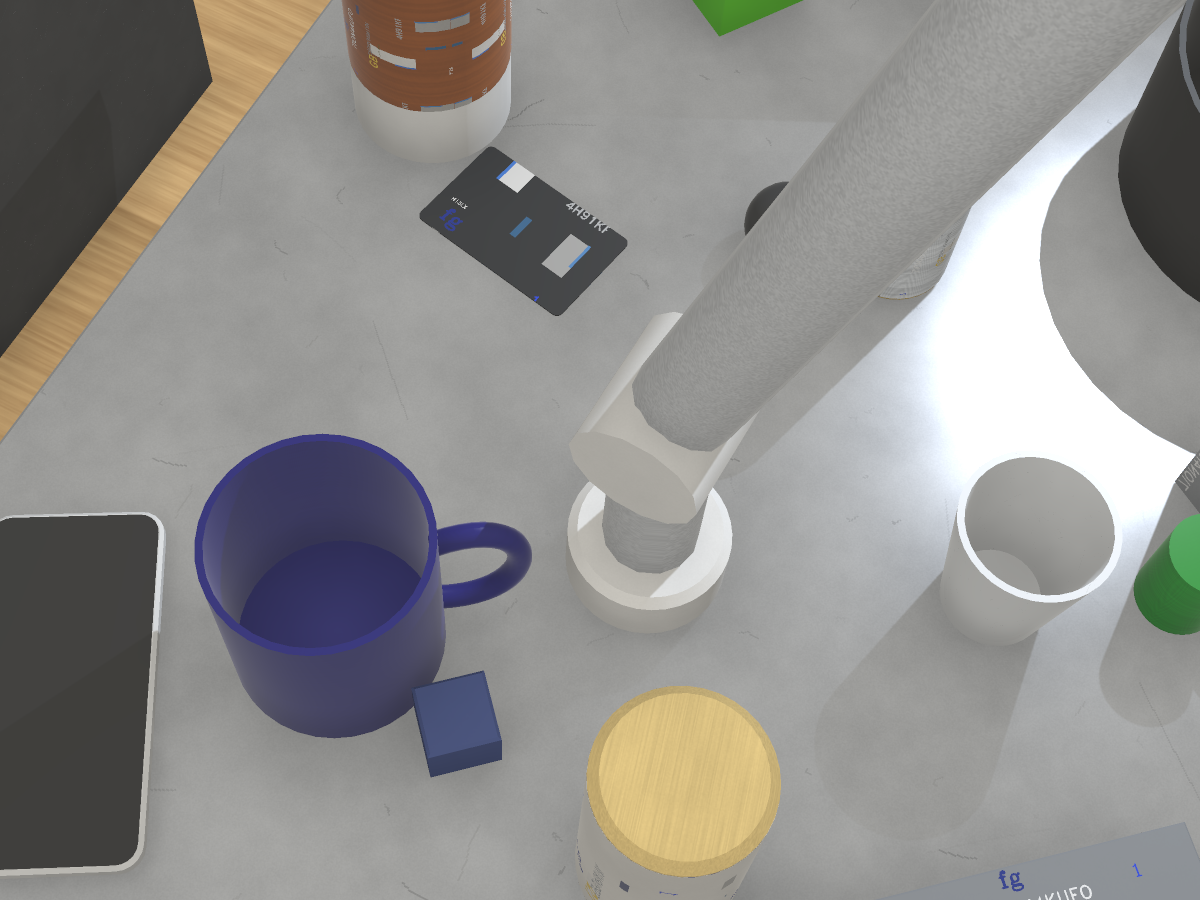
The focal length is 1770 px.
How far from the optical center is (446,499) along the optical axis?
0.768 metres

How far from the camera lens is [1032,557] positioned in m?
0.756

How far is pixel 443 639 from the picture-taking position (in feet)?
2.384

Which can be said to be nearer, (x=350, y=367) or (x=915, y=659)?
(x=915, y=659)

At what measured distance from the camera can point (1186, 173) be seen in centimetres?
78.6

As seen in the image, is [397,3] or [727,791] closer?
[727,791]

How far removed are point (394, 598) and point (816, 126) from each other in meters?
0.318

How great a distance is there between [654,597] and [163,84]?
0.980m

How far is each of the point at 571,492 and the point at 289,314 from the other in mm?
156

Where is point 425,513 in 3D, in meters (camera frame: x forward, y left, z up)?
(0.656, 0.065, -0.024)

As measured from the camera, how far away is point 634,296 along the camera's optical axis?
818mm

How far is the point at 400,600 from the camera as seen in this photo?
2.435 feet

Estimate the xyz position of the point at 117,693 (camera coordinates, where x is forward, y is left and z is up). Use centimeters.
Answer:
(71.4, 19.5, -9.8)

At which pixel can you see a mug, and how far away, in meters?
(336, 580), 0.745 meters

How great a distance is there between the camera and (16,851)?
68.4cm

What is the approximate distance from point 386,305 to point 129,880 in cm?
27.7

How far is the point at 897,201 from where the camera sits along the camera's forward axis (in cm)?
43.6

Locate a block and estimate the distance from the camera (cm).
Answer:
(457, 723), 69.3 cm

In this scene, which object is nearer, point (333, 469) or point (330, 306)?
point (333, 469)
